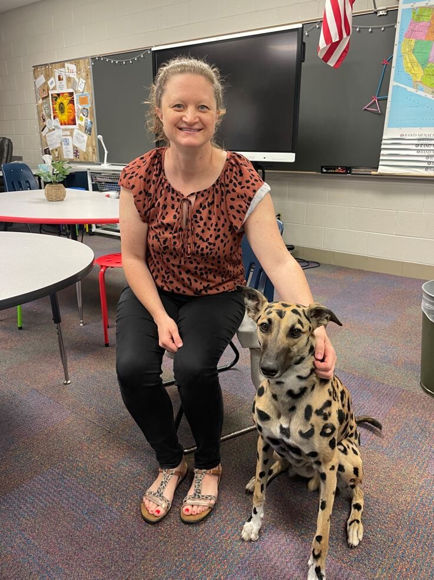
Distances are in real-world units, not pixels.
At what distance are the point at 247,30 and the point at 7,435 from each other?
3897mm

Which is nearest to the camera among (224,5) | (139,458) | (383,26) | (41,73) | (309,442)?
(309,442)

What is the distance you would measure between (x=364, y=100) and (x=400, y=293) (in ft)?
5.25

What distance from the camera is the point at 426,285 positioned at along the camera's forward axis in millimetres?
1941

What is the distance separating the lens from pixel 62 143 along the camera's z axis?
5855mm

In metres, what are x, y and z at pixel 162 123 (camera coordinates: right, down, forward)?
(-0.18, -0.54, 1.38)

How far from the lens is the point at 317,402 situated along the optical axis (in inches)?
41.2

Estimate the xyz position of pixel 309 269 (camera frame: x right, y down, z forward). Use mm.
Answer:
(860, -186, 3941)

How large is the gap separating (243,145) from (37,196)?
185cm

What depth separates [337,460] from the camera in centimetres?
110

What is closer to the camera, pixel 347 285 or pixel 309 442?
pixel 309 442

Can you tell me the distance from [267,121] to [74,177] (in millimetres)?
2850

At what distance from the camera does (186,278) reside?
141 centimetres

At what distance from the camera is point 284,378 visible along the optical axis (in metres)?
1.03

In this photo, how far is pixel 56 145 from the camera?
595 centimetres

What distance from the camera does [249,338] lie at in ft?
4.79

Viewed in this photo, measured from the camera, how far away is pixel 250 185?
4.48ft

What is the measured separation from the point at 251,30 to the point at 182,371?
3602 millimetres

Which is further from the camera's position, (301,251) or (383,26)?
(301,251)

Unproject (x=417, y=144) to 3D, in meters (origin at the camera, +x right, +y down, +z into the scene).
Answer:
(1.56, -1.13, 3.29)

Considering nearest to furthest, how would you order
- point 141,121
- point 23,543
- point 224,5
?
point 23,543 < point 224,5 < point 141,121

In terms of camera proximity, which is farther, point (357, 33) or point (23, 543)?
point (357, 33)

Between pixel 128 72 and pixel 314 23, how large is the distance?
7.28ft
